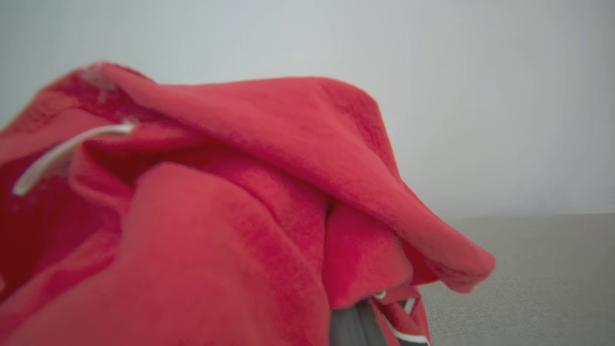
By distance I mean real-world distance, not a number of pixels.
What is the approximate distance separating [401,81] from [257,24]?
371 mm

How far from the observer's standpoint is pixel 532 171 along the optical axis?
71.4 centimetres

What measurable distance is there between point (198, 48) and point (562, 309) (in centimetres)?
78.1

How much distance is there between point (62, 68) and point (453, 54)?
3.106 ft

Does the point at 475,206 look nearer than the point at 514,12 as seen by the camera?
No

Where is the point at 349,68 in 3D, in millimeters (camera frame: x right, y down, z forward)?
(106, -300, 567)

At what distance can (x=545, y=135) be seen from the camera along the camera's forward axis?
66.3 cm

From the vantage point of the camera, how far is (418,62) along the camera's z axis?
56.7cm

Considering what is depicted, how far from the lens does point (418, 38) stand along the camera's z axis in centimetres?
54.3

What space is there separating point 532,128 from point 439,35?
403mm

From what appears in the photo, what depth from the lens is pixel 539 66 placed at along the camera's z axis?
578 millimetres

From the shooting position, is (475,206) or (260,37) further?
(475,206)

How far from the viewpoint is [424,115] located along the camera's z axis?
0.624m

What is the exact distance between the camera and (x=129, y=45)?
1.705ft

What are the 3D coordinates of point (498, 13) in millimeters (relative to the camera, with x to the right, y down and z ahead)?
(458, -425, 524)

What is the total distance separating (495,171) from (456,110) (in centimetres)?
25.6

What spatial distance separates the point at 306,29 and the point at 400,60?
0.786ft

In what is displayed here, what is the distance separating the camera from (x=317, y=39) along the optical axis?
1.758 feet

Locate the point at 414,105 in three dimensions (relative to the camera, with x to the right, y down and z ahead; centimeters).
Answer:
(28.8, -22.8, 61.3)

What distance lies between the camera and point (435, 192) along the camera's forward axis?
0.732 meters
